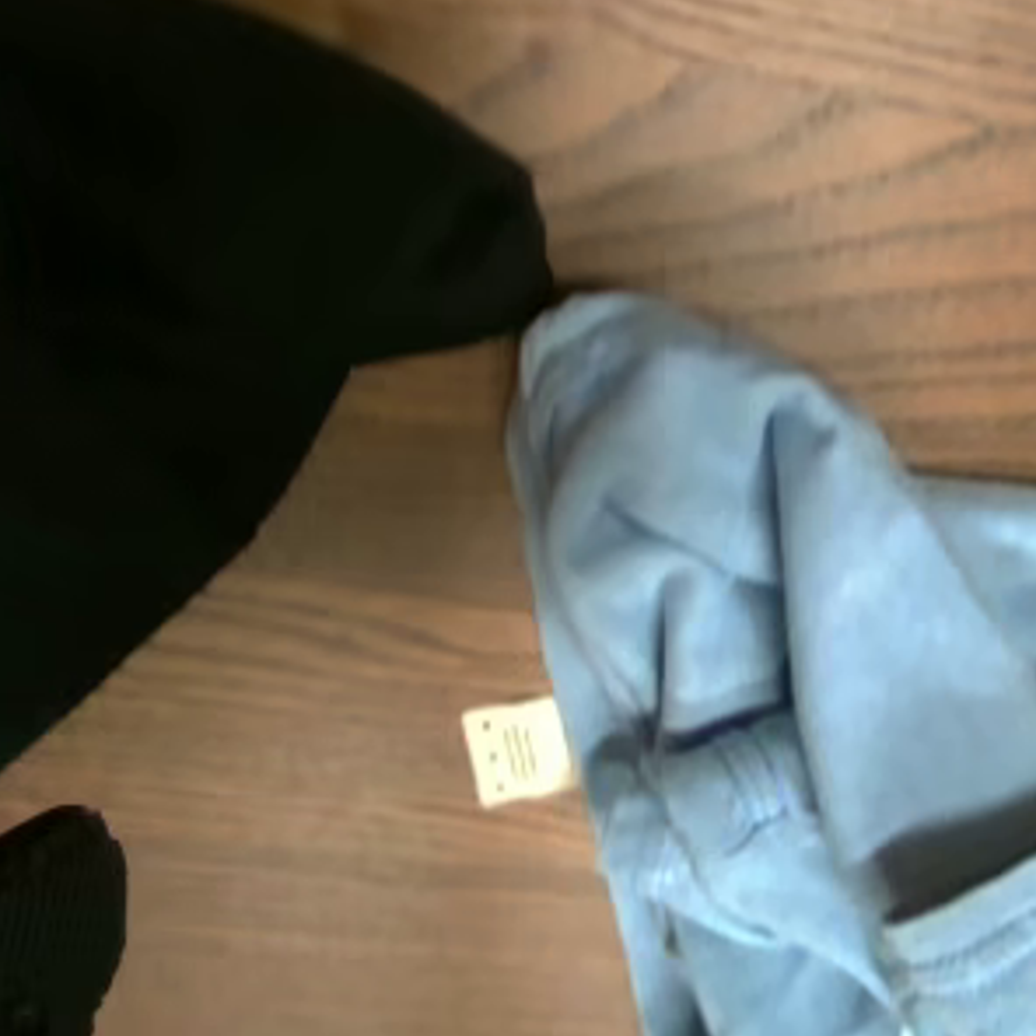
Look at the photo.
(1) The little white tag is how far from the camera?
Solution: approx. 27.3 centimetres
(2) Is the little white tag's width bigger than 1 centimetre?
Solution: yes
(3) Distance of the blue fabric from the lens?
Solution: approx. 22.8 centimetres
